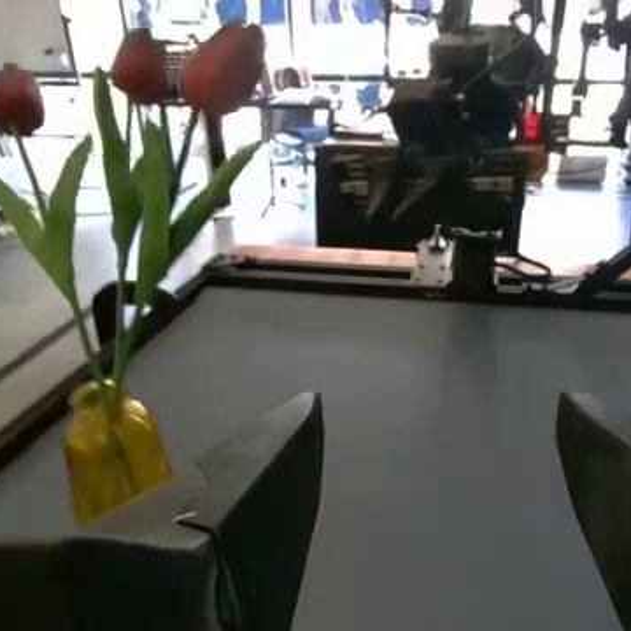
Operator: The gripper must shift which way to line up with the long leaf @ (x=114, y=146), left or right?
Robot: left
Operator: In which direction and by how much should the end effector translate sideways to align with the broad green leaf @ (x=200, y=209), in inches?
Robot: left: 4.3 inches
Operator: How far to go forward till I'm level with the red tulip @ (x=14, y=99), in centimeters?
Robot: roughly 27.7 centimeters
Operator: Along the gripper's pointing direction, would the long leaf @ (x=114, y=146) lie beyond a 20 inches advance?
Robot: no
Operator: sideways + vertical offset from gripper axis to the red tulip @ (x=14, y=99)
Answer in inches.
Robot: left: 9.5 inches and up: 2.6 inches
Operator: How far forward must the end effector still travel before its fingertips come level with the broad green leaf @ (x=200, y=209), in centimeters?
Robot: roughly 20.5 centimeters
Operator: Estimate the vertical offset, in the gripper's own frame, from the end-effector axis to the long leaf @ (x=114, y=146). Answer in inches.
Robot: up: 1.5 inches
